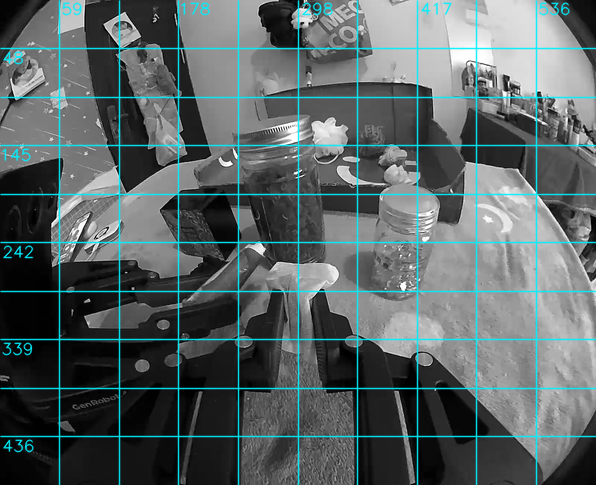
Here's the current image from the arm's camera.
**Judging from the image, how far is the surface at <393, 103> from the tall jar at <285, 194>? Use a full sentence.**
The direct distance between the surface at <393, 103> and the tall jar at <285, 194> works out to 0.361 m.

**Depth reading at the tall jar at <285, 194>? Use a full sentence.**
In camera coordinates, the tall jar at <285, 194> has a depth of 0.154 m.

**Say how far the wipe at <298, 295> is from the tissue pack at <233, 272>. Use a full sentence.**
The Euclidean distance from the wipe at <298, 295> to the tissue pack at <233, 272> measures 0.041 m.

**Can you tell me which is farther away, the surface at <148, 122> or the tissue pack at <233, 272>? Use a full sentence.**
Between the tissue pack at <233, 272> and the surface at <148, 122>, the one that lies farther from the camera is the surface at <148, 122>.

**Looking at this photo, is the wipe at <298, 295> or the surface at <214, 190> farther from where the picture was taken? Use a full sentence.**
Of the wipe at <298, 295> and the surface at <214, 190>, the camera is farther from the surface at <214, 190>.

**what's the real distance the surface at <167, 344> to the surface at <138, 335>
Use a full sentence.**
Measured point to point, the surface at <167, 344> and the surface at <138, 335> are 0.015 m apart.

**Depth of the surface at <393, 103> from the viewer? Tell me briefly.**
The camera depth at the surface at <393, 103> is 0.357 m.

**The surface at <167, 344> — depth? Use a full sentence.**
The surface at <167, 344> has a depth from the camera of 0.087 m.

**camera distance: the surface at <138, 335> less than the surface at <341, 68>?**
Yes

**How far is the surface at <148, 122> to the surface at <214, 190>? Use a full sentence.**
The estimated distance from the surface at <214, 190> to the surface at <148, 122> is 1.380 m.

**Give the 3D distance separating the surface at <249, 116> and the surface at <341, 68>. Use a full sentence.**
The surface at <249, 116> and the surface at <341, 68> are 0.704 m apart.

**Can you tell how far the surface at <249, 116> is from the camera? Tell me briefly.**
The surface at <249, 116> is at a depth of 1.405 m.

